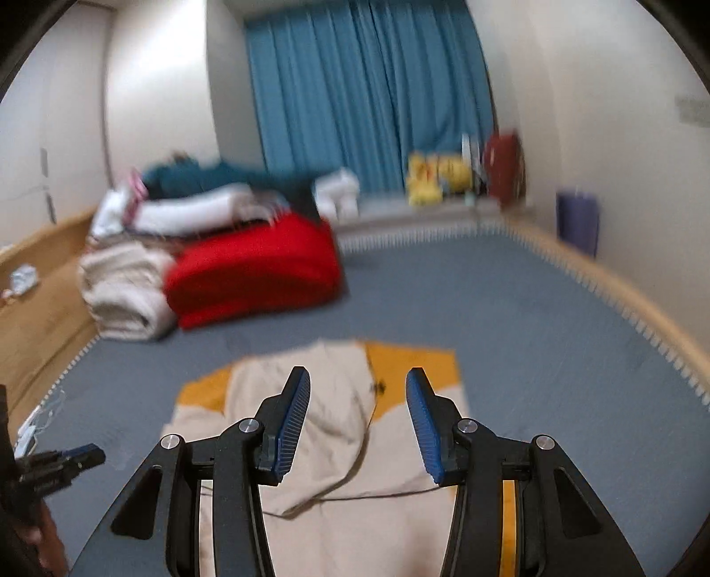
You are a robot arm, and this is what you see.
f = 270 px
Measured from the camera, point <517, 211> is 1.13 m away.
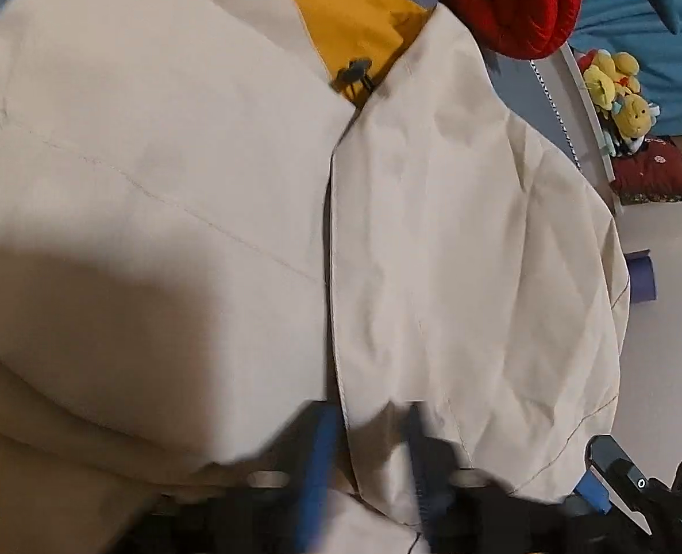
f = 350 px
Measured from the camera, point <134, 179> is 0.09 m away.
